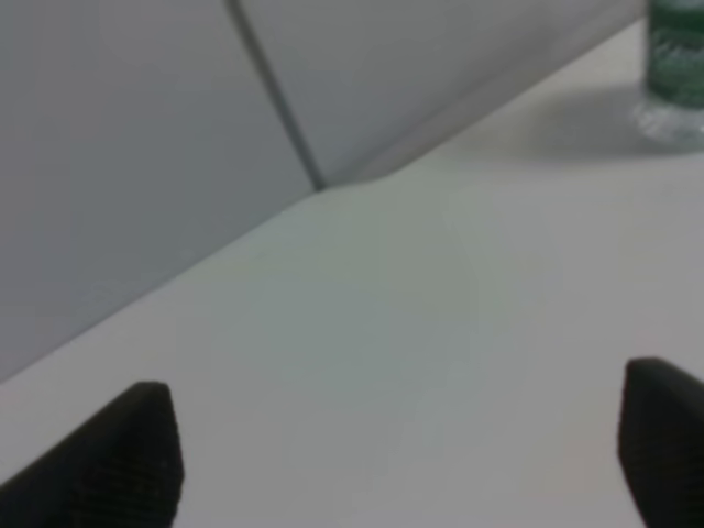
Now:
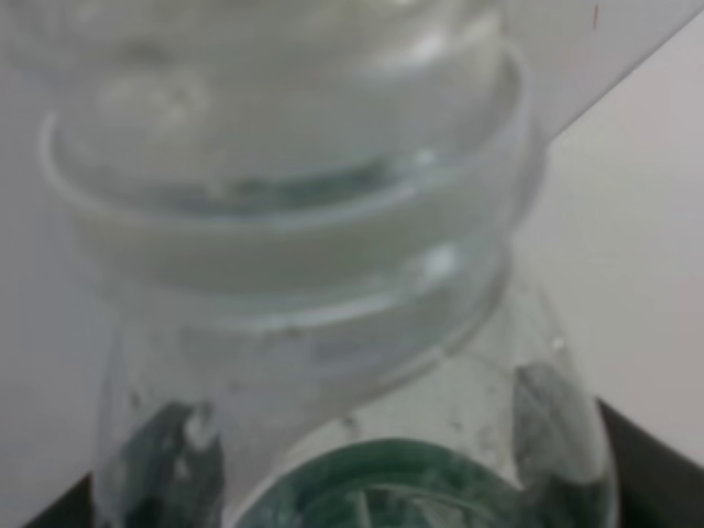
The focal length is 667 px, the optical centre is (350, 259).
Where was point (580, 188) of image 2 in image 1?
out of view
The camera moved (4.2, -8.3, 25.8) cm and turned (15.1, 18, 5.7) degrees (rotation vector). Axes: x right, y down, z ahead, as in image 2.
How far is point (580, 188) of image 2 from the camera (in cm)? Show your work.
Same point in image 1: out of view, so can't triangulate
Depth ≈ 27.7 cm
